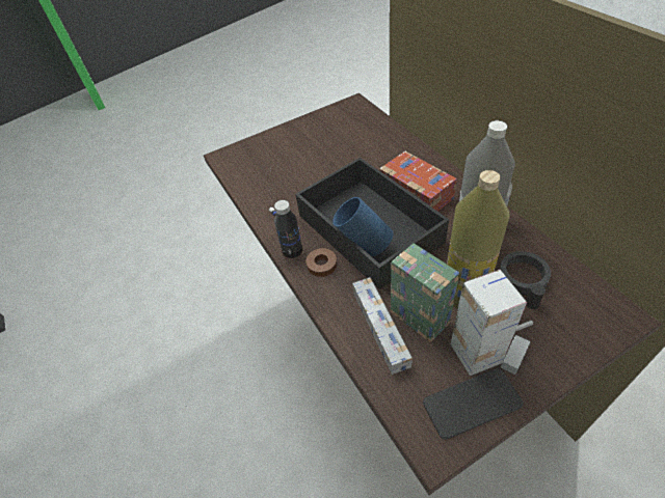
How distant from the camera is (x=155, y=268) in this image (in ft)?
7.239

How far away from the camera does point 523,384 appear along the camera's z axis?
0.806 metres

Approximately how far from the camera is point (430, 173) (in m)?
1.100

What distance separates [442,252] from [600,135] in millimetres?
401

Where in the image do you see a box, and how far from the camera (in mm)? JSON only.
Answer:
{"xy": [421, 180], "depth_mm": 1088}

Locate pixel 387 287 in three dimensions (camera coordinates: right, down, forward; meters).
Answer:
(0.116, 0.083, 0.970)

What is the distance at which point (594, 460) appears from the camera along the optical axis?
148.3cm

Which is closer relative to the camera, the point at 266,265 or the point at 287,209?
the point at 287,209

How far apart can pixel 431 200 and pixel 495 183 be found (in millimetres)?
350

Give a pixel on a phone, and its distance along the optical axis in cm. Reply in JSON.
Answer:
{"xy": [472, 404], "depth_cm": 78.3}

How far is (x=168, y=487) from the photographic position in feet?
5.070

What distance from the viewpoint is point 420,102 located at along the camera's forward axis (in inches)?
56.76

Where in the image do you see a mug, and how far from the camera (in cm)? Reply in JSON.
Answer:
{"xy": [363, 226], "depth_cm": 93.0}

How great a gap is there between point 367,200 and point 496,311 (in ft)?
1.761

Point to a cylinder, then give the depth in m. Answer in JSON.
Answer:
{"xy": [535, 296], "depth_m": 0.872}

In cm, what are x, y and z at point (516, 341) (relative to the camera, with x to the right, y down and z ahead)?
(33.8, 17.1, 83.6)

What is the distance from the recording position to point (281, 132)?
1.385 meters

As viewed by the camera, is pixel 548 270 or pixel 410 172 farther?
pixel 410 172

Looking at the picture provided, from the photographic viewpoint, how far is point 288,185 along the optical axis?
1220mm

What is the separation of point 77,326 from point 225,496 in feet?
3.433

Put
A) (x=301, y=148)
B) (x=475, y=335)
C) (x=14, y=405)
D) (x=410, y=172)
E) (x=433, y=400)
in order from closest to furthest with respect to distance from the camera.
(x=475, y=335)
(x=433, y=400)
(x=410, y=172)
(x=301, y=148)
(x=14, y=405)
